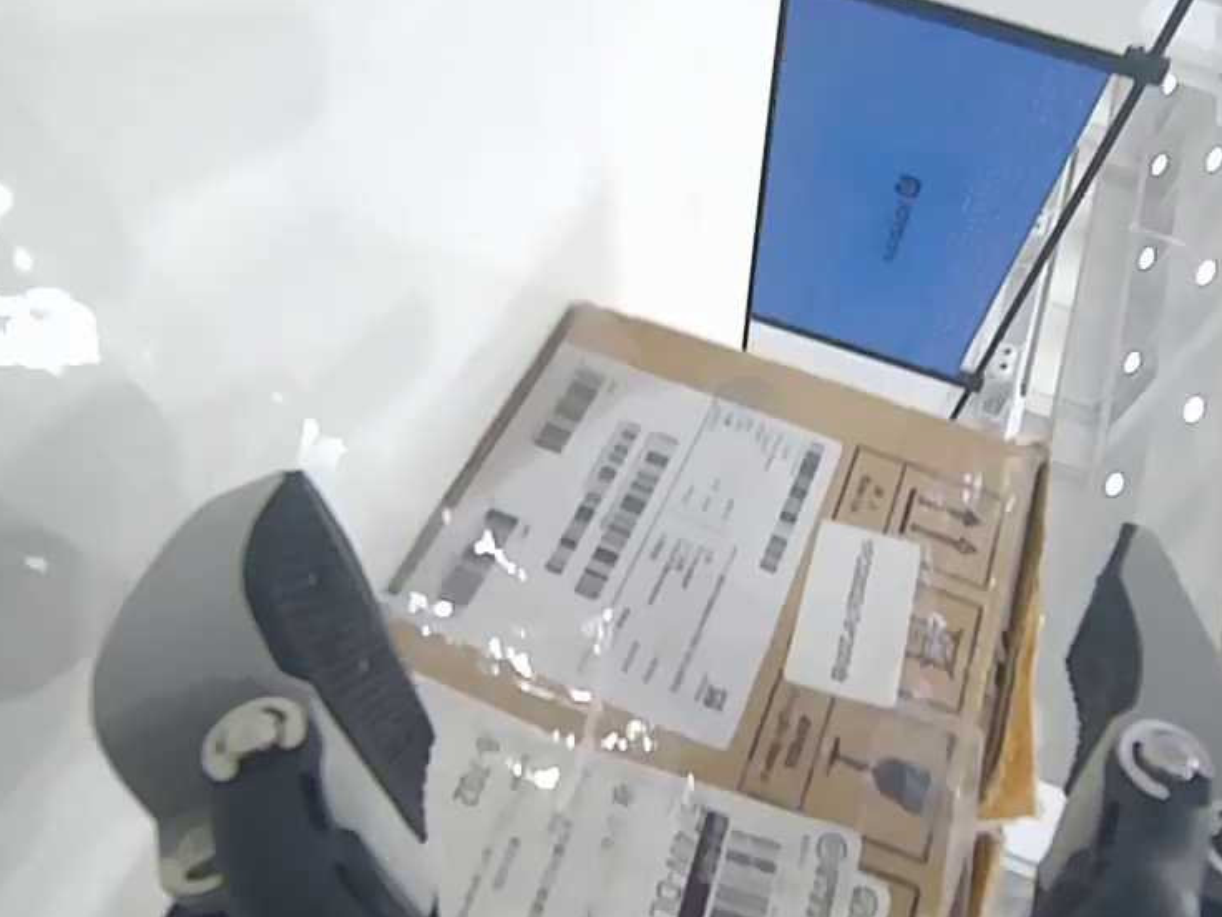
> How wide is the white printed label at (621,550), for grasping purposes (centimetres)? Reply in plain English.
That'd be about 9.4 cm.
> Test: the white tag at (859,587) width greater than 1 cm? Write 1 for yes and 0 for no.
1
> How far away does the white printed label at (621,550) sit from the point where this was shot (centimetres)? Reply in plain English.
Depth: 22.3 cm.
> What depth does the camera see the white tag at (859,587) at (centimetres)? Reply in plain English.
The depth is 22.3 cm.
